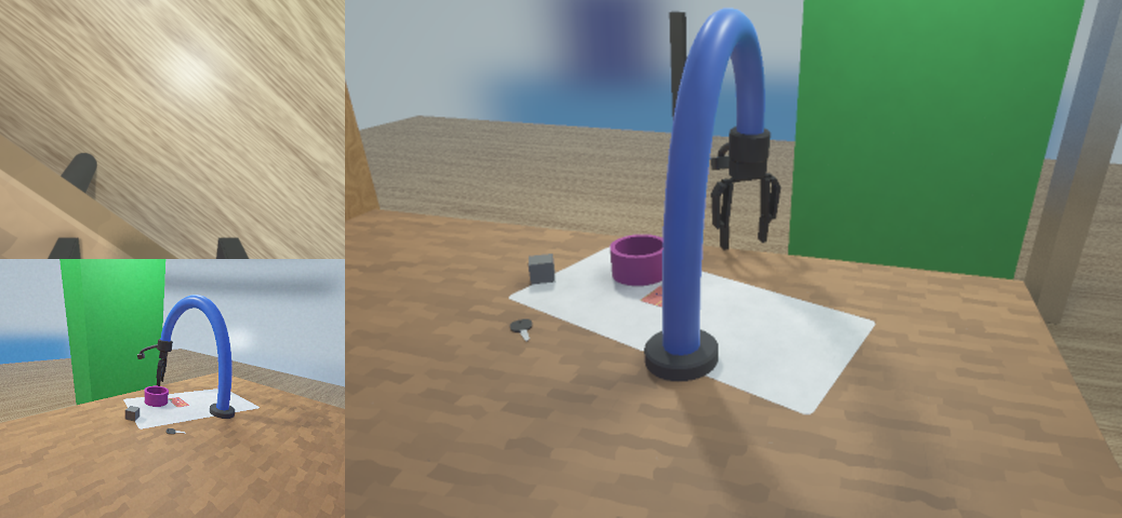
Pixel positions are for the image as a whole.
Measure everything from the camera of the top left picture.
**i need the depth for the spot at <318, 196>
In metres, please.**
1.07 m.

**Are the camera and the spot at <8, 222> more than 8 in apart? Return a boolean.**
False

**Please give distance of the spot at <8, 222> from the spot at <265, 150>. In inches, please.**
38 in.

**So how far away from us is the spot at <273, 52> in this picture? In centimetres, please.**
92 cm.

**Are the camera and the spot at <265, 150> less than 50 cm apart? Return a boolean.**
False

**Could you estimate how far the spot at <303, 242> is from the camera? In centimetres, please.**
112 cm.

